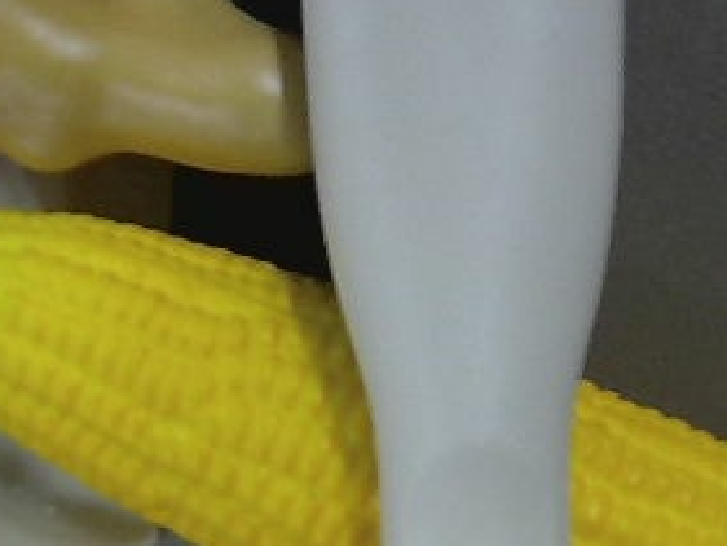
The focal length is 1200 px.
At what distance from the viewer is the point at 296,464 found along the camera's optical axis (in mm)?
163

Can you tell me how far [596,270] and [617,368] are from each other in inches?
2.95

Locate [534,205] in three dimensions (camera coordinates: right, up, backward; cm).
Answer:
(1.8, 0.7, -12.9)

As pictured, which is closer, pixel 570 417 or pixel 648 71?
pixel 570 417

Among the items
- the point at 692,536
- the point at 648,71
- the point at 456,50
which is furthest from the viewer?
the point at 648,71

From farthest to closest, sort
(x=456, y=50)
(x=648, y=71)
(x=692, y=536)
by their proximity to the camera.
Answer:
(x=648, y=71) > (x=692, y=536) > (x=456, y=50)

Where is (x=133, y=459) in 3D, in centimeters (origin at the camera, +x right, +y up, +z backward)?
(-3.3, -2.7, -16.9)

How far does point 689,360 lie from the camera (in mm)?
203

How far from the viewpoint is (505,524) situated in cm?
12.6

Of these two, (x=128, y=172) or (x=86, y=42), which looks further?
(x=128, y=172)

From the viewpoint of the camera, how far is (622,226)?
0.203 metres

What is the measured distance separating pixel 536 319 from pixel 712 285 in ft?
0.272

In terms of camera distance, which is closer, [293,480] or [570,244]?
[570,244]

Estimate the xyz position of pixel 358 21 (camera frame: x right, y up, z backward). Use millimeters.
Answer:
(-1, 27, -132)

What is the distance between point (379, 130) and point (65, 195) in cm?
9.4

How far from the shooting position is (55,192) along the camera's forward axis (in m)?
0.209

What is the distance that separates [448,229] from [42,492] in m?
0.120

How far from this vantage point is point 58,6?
7.09 inches

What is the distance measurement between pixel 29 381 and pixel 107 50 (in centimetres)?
4.9

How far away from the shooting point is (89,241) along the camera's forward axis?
0.583 feet

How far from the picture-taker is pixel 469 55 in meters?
0.128

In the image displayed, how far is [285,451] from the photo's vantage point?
0.536 ft
